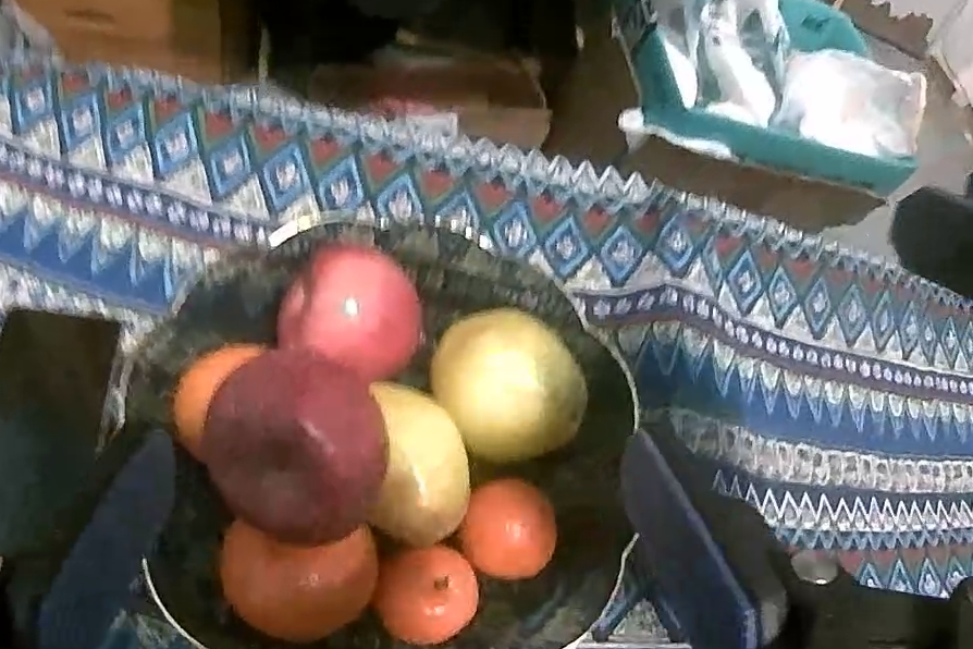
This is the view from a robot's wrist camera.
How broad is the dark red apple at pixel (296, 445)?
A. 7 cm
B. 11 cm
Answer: A
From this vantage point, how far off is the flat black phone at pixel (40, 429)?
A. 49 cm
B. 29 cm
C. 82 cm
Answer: B
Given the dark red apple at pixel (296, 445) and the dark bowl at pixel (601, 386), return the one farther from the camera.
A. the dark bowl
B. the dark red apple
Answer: A
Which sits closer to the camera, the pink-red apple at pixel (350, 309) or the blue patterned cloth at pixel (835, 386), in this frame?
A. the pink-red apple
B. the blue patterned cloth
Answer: A
